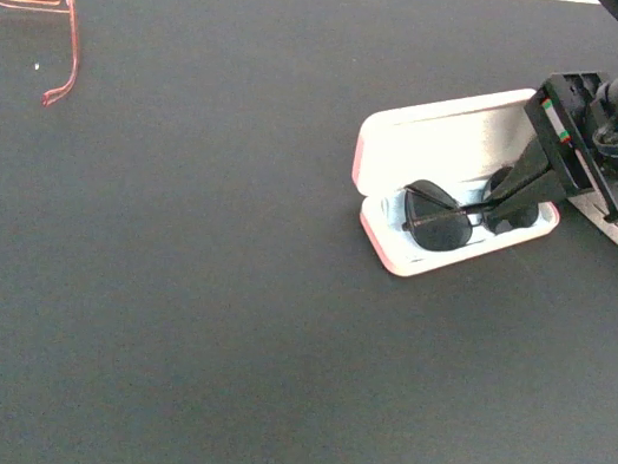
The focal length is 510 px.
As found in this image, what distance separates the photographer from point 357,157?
0.360 meters

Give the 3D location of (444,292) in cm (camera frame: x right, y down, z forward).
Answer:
(9.8, 4.4, 36.2)

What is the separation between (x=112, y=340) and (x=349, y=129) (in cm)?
25.5

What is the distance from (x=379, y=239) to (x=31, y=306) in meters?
0.220

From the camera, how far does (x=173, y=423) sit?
0.964 ft

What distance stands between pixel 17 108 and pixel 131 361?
0.235 m

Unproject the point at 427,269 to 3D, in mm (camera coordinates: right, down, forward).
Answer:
(86, 27, 363)

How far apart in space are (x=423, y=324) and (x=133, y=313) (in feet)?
0.607

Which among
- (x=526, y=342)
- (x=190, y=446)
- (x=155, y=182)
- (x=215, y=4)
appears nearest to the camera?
(x=190, y=446)

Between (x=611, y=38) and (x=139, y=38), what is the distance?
57.4 cm

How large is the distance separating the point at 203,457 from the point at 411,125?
0.238m

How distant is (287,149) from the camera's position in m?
0.431

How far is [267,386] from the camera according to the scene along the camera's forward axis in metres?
0.310

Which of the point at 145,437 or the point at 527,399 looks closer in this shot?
the point at 145,437

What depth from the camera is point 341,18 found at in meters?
0.563

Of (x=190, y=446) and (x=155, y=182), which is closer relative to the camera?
(x=190, y=446)

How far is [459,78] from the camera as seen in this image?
20.70 inches

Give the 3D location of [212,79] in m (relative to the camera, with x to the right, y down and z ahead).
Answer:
(-0.083, -0.135, 0.472)

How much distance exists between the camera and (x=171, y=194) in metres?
0.389

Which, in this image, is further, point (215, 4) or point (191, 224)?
point (215, 4)

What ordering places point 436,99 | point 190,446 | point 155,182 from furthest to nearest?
point 436,99, point 155,182, point 190,446

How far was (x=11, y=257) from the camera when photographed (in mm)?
345

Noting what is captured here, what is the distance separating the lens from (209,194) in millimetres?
393
